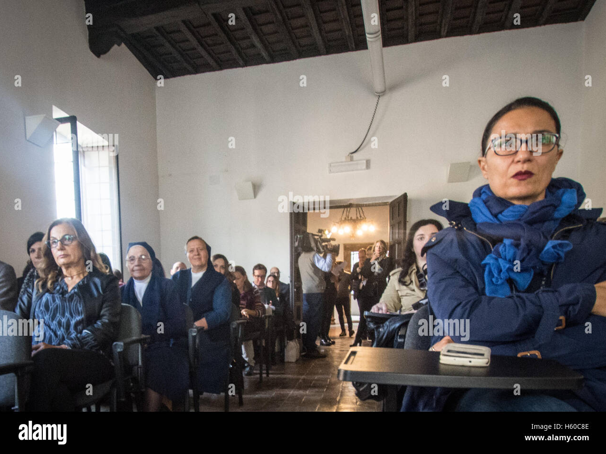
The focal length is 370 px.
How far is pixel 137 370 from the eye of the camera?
91.4 inches

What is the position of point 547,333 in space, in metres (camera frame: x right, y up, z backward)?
(0.61, -0.26, -0.93)

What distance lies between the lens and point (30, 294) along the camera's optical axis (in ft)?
7.80

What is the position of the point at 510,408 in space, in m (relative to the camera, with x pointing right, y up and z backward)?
(0.46, -0.40, -0.82)

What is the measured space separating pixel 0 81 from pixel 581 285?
15.2 ft

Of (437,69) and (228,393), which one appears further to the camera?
(437,69)

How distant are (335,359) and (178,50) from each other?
5536 mm

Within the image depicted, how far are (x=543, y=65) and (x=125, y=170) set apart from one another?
21.5ft

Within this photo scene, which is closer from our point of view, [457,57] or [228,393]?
[228,393]

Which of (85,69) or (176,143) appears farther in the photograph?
(176,143)

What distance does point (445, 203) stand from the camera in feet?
3.73

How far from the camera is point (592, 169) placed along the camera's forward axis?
4902 mm

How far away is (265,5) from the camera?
17.5ft

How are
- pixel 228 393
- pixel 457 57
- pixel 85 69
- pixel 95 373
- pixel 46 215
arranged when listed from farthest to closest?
pixel 457 57 → pixel 85 69 → pixel 46 215 → pixel 228 393 → pixel 95 373

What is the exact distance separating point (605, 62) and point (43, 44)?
6.68 m

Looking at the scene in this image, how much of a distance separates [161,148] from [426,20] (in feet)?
16.3

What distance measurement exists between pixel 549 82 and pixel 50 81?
6.70 meters

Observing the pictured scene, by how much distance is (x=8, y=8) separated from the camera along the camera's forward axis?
11.9 ft

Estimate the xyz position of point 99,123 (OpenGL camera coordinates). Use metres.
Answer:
(-2.81, 1.43, -5.12)

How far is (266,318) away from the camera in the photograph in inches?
177

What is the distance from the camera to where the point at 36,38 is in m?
4.03

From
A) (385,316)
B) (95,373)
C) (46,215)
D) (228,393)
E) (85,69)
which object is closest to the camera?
(95,373)

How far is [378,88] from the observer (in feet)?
19.6
